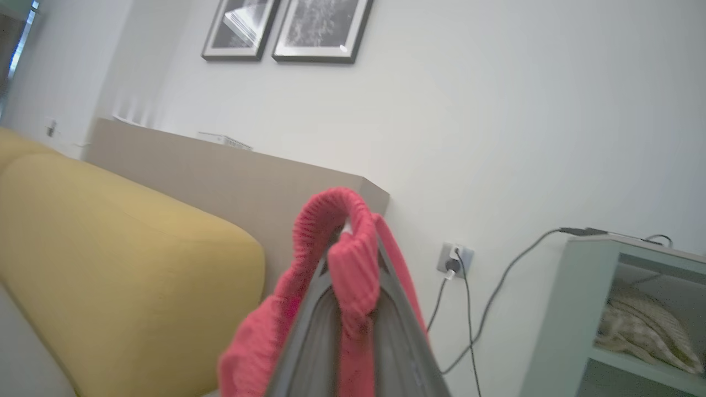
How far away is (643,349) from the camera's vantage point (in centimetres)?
47.8

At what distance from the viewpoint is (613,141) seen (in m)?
0.692

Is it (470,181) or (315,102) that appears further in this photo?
(315,102)

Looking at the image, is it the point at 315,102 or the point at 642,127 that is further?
the point at 315,102

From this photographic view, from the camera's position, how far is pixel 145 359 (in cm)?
48.0

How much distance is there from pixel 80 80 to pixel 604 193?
271.1 centimetres

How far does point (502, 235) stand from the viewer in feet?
2.527

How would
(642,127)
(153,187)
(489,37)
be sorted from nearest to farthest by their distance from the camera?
(642,127)
(489,37)
(153,187)

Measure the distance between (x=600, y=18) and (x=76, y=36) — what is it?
3.045 m

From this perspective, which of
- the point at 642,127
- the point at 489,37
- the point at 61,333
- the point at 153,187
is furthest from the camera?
the point at 153,187

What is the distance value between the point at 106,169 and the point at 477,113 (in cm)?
168.6

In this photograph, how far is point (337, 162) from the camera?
3.457 feet

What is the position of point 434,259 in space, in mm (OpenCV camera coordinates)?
(254, 152, 836)

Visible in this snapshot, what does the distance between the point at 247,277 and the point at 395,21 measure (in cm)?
106.9

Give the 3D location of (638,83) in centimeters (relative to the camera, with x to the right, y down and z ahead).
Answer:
(77.3, -34.4, 68.3)

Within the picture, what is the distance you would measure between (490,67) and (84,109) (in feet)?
7.029

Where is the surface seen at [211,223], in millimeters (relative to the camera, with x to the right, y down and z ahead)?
(-339, 30, 642)

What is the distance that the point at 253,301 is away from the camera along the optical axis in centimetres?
65.2

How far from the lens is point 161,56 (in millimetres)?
1477

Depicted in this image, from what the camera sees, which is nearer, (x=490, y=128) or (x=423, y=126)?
(x=490, y=128)

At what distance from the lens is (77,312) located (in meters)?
0.571

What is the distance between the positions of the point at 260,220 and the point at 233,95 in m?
0.905

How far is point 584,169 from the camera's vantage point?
71.1 centimetres
